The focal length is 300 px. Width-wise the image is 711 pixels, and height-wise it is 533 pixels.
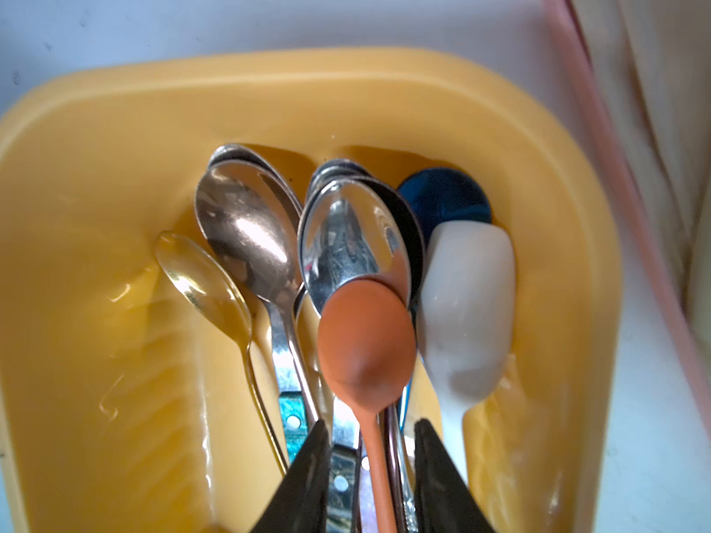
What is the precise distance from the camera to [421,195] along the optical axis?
98mm

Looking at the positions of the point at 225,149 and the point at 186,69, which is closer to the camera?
the point at 186,69

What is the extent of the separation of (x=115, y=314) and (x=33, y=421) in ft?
0.123

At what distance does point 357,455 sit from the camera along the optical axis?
0.324 ft

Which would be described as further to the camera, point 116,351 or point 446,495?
point 116,351

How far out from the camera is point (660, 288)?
0.358ft

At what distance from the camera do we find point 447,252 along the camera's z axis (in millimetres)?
93

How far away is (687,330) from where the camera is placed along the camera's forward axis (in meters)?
0.110

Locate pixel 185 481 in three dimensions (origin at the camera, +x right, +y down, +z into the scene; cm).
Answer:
(-8.2, 9.7, 14.7)

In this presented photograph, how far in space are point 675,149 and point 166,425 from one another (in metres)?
0.228

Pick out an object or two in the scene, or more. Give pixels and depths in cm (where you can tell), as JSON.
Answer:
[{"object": "orange plastic spoon", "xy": [367, 341]}, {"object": "white plastic spoon", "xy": [466, 313]}, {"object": "silver spoon", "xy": [346, 240]}, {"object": "shallow yellow plastic storage box", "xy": [78, 184], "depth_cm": 8.9}, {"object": "small gold spoon", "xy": [204, 276], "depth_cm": 11.5}, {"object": "dark blue spoon", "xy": [446, 198]}]

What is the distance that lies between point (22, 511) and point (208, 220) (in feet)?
0.328

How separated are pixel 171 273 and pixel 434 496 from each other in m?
0.109

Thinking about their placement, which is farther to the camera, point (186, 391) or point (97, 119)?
point (186, 391)

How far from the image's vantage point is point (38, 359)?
0.097 meters

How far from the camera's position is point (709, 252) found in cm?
10.1

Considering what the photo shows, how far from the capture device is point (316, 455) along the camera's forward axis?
7.8 centimetres

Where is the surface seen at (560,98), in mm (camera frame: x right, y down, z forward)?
(73, -56, 104)
